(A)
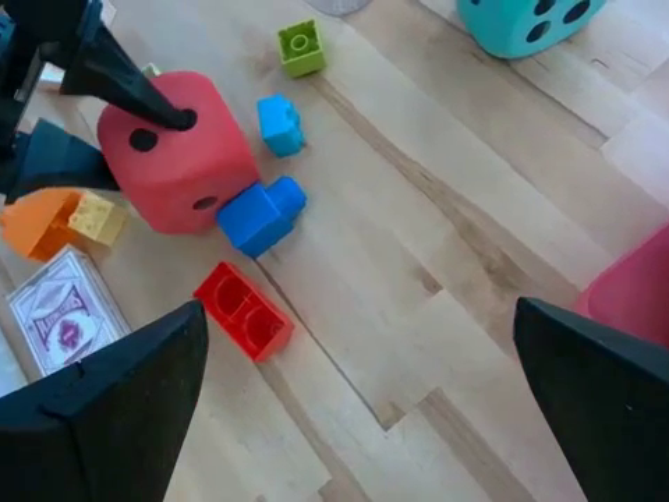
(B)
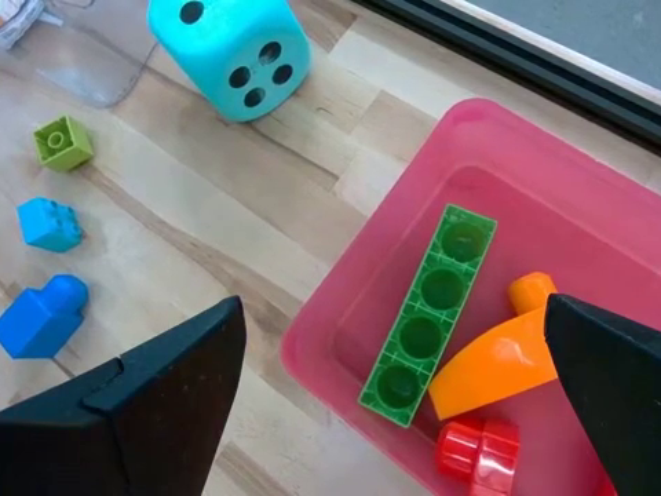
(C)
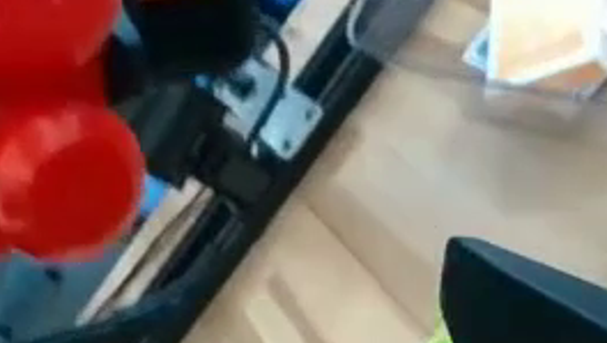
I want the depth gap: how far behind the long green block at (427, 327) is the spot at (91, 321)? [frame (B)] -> 91 millimeters
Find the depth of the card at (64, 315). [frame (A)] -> 336 millimeters
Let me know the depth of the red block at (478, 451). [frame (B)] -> 210 millimeters
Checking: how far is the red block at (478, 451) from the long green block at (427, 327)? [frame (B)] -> 71 millimeters
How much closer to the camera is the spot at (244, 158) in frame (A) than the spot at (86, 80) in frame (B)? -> 104 millimeters
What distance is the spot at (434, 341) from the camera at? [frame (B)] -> 251 millimeters
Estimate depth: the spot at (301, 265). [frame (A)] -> 322 millimeters
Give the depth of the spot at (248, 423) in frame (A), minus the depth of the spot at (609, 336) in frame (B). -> 224 millimeters
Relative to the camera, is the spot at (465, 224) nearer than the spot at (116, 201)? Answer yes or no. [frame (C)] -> no
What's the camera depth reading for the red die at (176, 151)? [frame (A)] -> 274 millimeters
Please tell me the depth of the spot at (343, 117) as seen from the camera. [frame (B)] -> 335 millimeters
